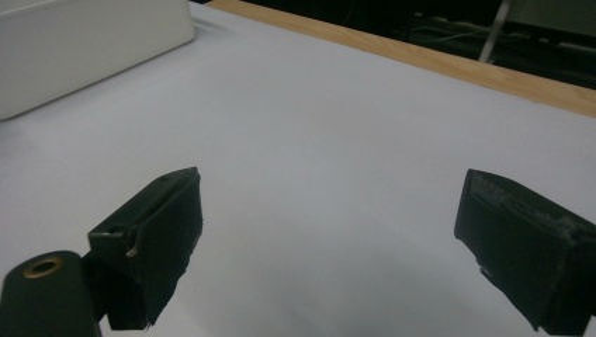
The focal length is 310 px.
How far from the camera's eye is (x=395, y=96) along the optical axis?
1.084 ft

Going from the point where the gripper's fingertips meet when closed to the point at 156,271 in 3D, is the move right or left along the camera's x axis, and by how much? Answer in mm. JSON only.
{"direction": "left", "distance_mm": 40}

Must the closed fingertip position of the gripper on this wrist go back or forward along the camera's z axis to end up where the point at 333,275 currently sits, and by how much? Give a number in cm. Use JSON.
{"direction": "forward", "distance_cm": 8.0}

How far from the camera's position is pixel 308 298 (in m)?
0.184

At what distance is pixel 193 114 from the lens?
0.323m

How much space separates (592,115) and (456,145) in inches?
6.22

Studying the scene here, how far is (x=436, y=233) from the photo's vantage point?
0.691 feet

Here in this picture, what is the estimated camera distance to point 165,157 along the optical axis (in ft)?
0.909

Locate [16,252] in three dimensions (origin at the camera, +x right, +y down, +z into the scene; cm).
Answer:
(-19.9, 5.9, 21.5)

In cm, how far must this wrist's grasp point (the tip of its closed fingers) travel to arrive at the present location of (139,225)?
6.5

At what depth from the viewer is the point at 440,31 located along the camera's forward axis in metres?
1.798

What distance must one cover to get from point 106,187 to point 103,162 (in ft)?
0.115

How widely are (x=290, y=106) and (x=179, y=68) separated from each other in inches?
6.88

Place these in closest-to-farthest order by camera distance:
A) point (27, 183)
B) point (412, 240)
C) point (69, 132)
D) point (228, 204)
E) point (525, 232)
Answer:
point (525, 232), point (412, 240), point (228, 204), point (27, 183), point (69, 132)

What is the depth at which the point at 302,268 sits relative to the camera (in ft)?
0.647

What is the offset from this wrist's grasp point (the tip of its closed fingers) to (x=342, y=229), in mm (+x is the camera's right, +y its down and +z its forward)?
(23, 37, 104)

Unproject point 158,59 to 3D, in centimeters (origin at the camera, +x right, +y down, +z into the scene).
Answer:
(-19.0, -14.9, 41.6)

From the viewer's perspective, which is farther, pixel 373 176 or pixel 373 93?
pixel 373 93

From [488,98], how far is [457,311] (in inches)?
9.40

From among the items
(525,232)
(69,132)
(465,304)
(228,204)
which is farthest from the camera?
(69,132)

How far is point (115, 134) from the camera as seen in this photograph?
0.305 m

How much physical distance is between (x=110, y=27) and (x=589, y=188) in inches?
19.35

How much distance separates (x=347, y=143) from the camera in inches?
10.99

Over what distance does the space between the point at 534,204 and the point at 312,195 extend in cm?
17.6

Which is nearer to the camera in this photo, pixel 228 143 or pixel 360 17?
pixel 228 143

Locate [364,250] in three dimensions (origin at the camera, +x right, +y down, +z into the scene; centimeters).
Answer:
(4.5, 5.5, 20.4)

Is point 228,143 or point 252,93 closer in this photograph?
point 228,143
